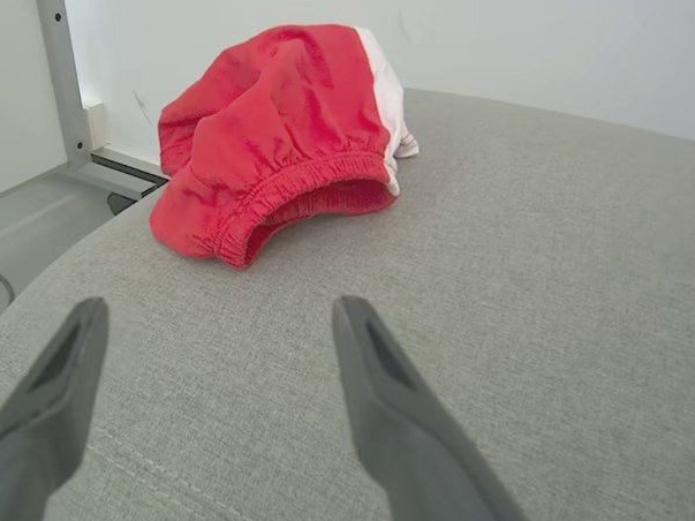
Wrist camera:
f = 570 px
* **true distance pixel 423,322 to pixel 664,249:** 0.148 meters.
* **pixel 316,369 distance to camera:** 0.258 meters.
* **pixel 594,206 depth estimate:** 0.378 meters.
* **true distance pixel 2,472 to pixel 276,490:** 0.173 meters.
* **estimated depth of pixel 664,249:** 0.342 meters.
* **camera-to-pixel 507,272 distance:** 0.316 meters.
